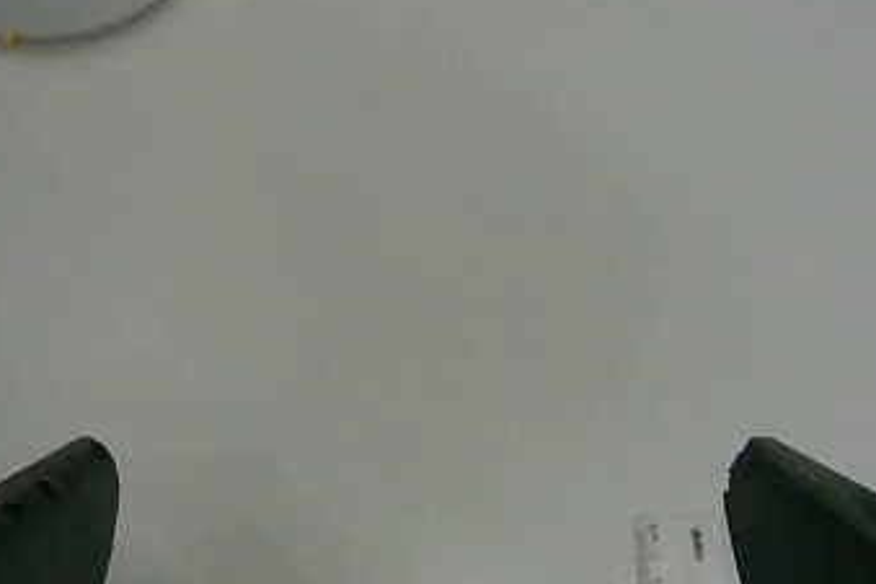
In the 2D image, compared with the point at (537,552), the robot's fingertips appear higher.
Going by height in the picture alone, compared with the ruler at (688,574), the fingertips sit higher.
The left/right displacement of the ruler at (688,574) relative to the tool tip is 0.10 metres right.
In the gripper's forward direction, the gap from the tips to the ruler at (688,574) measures 0.09 metres.
